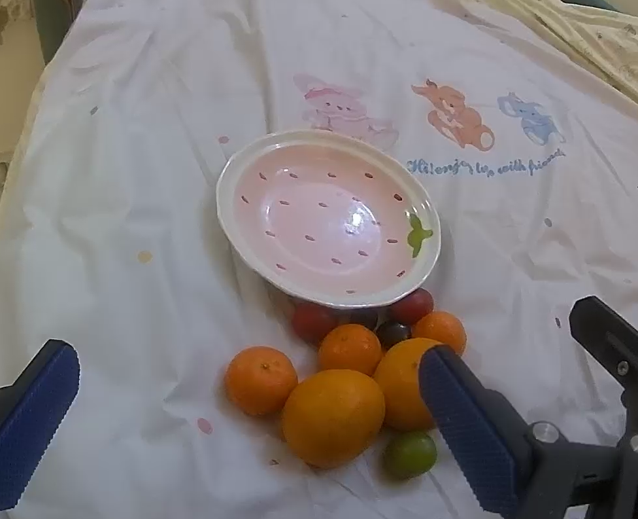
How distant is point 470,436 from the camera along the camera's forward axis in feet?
0.275

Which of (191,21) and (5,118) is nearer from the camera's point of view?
(191,21)

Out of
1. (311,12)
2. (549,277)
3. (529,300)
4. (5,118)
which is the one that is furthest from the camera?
(5,118)

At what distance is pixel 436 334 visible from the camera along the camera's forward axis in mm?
281

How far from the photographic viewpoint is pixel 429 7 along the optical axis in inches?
30.86

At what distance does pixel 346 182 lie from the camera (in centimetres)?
39.7

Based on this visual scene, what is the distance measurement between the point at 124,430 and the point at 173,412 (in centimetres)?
3.2

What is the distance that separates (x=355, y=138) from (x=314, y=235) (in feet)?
0.493

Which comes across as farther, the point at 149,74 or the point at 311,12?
the point at 311,12

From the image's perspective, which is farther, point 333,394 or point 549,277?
point 549,277

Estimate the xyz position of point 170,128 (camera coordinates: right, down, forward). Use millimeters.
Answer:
(-146, -131, 368)

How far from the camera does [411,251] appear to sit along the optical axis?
0.351 m

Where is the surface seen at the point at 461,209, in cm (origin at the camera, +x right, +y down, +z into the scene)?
(14.7, -4.8, 39.2)

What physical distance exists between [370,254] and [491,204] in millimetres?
166

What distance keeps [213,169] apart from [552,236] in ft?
1.212

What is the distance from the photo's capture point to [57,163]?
0.305 meters

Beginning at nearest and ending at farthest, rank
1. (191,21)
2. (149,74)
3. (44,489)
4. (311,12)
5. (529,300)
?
(44,489) < (529,300) < (149,74) < (191,21) < (311,12)

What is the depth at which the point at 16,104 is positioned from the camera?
2.200 ft

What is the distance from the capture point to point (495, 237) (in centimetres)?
38.5

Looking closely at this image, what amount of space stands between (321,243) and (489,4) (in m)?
1.044

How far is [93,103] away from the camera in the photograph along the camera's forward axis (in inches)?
13.20

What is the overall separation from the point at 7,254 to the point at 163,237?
14.0 cm

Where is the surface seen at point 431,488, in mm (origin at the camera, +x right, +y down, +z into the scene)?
(79, 147, 225)
